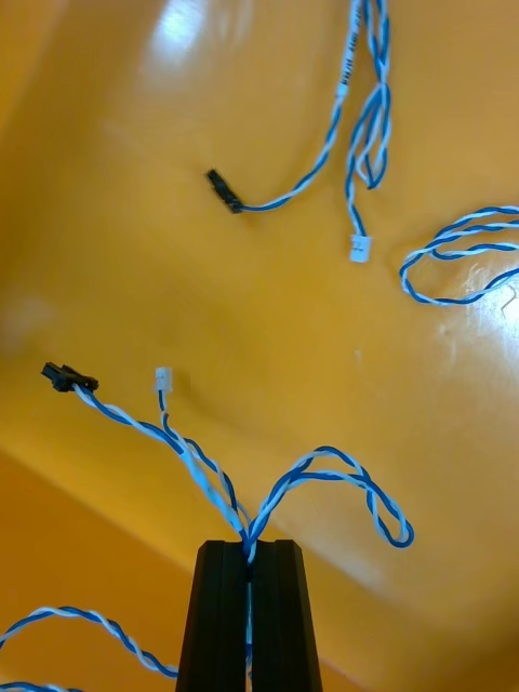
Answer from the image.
Need depth of the spot at x=258, y=344 from the camera. Reply in plain English.
=> The depth is 151 mm.
At what distance from the camera does the spot at x=287, y=308 appear? Reply in plain English.
=> I'd estimate 146 mm.
I'm wondering how far the spot at x=185, y=177 is from the spot at x=16, y=224. Reply in plain English.
=> I get 62 mm.
What distance is the spot at x=66, y=197 from the camera at? Reply in plain English.
=> Somewhere near 142 mm.
The spot at x=150, y=273 is how far from the camera? Reply in plain English.
=> Looks like 147 mm.
Depth to the spot at x=185, y=177, please. Reply in plain English.
=> That's 136 mm.
Distance of the spot at x=16, y=224 from camera < 100 mm? Answer yes or no.
=> No
